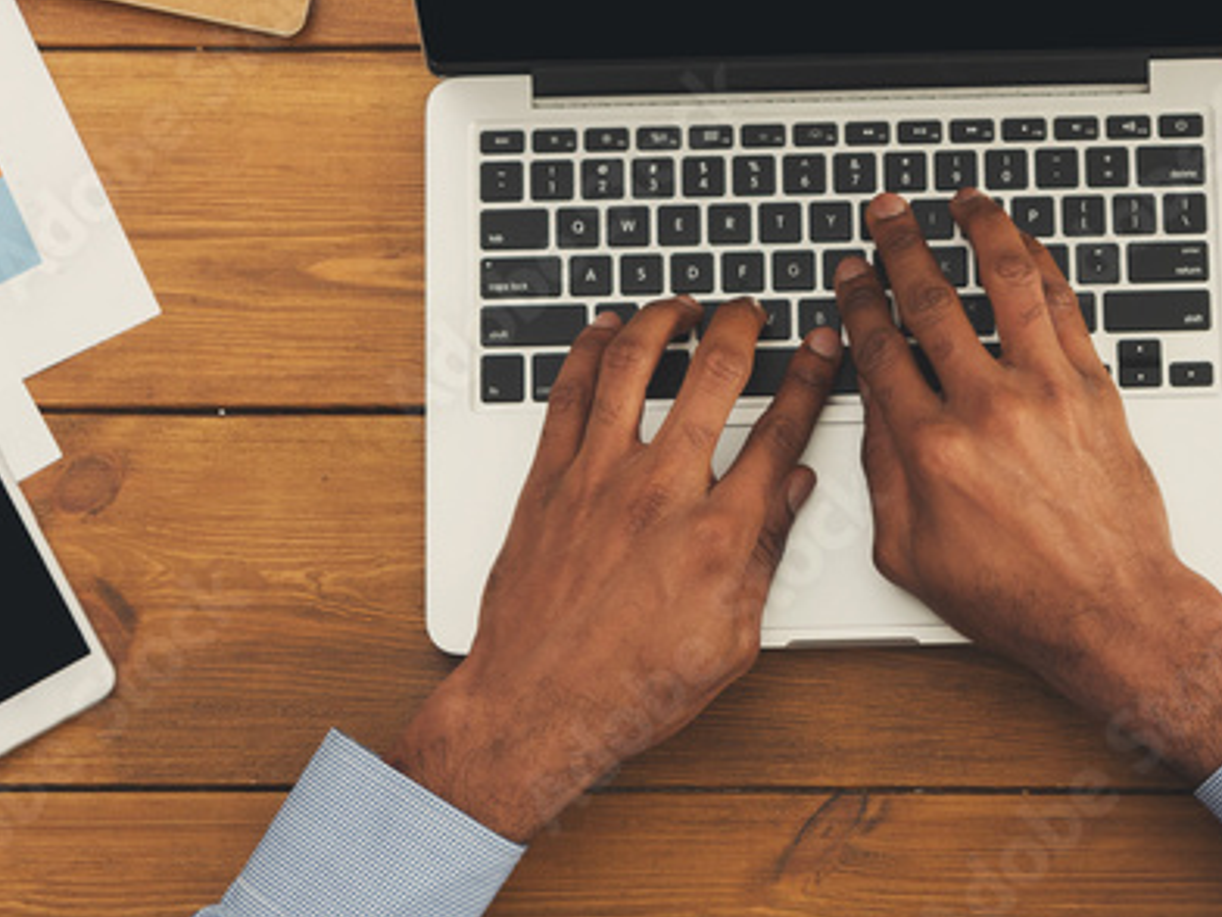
Looking through the camera, the laptop is about 85.3 centimetres away.
Pixel <32, 166> appears at a camera distance of 88.2 centimetres.
Looking through the camera, pixel <173, 63> is about 88.6 centimetres away.
The camera sees the laptop keyboard at a depth of 85.6 centimetres.
The estimated depth of pixel <883, 771> from the camera is 83.8 centimetres.
The laptop @ <830, 73> and the laptop keyboard @ <815, 216> are 5.6 centimetres apart.
